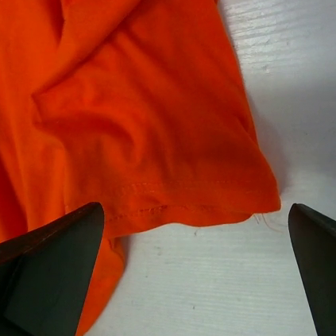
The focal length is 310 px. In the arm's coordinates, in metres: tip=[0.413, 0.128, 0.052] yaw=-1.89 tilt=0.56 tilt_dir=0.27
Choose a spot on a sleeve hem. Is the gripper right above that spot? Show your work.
Sleeve hem: pixel (182, 199)
Spot straight below the gripper: (210, 176)
Offset right in the image: about -0.017 m
Offset up in the image: about -0.018 m
Image right, in the arm's axes = (cos(yaw), sin(yaw)) = (cos(-1.89), sin(-1.89)) = (-0.314, -0.949)
Image up, in the arm's axes = (-sin(yaw), cos(yaw)) = (0.949, -0.314)
Move = offset right * image right + offset up * image up = -0.017 * (-0.314, -0.949) + (-0.018) * (0.949, -0.314) = (-0.012, 0.022) m
New position = tip + move = (0.413, 0.128) + (-0.012, 0.022) = (0.401, 0.150) m
Distance to move = sqrt((-0.012)^2 + 0.022^2) = 0.025 m
Lined up (within 0.02 m)? 0.025 >= 0.02, so no
